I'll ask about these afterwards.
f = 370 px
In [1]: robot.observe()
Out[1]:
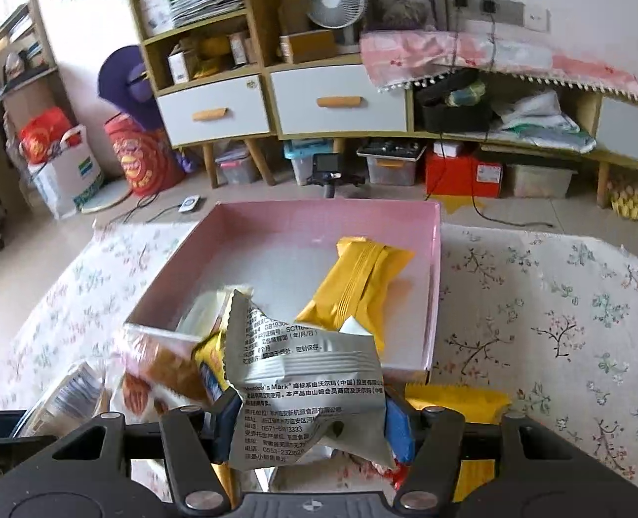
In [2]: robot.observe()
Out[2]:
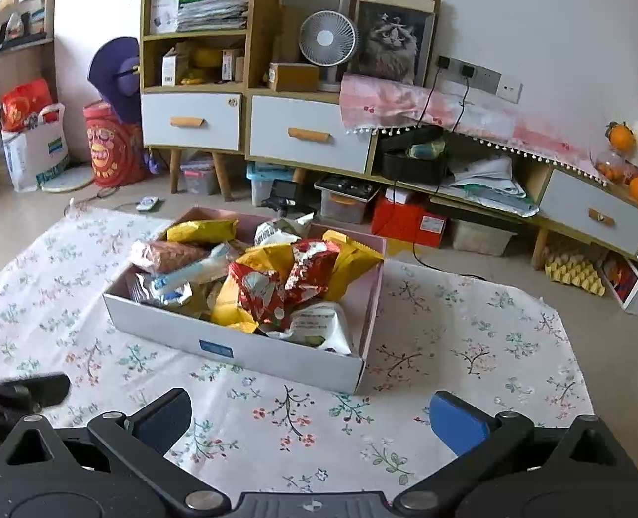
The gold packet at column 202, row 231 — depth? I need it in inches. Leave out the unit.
15.0
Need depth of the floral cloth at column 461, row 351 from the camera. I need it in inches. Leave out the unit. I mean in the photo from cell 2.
13.9
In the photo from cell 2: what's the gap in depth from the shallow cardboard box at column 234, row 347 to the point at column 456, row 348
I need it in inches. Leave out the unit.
2.6
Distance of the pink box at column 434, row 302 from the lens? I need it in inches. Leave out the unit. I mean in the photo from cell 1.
9.8
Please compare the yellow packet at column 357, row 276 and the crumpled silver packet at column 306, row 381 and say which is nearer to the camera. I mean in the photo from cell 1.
crumpled silver packet
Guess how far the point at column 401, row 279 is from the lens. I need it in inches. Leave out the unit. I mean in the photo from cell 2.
17.4
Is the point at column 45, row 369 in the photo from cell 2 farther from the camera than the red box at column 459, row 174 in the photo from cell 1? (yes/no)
no
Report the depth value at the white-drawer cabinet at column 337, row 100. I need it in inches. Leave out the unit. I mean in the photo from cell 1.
36.5
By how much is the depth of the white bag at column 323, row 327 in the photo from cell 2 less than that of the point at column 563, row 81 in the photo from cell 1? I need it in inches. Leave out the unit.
16.5
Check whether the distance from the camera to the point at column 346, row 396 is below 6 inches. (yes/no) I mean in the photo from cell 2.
no
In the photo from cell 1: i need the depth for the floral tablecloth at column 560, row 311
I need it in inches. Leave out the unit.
11.0
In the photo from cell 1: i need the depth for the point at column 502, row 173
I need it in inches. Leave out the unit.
38.9
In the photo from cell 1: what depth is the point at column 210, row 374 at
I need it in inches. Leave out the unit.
8.8
